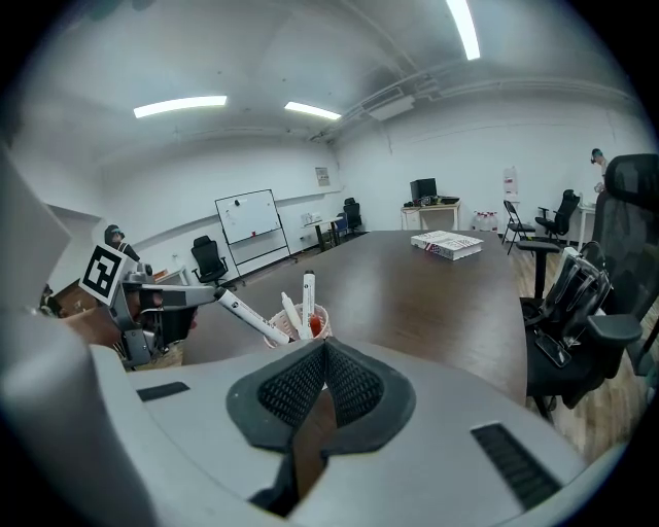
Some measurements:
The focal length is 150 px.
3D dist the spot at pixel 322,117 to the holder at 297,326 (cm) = 461
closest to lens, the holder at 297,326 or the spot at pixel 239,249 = holder at 297,326
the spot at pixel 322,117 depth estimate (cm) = 303
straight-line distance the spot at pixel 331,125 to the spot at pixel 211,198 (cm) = 338
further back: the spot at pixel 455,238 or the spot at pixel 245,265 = spot at pixel 245,265
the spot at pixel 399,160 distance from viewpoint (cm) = 316
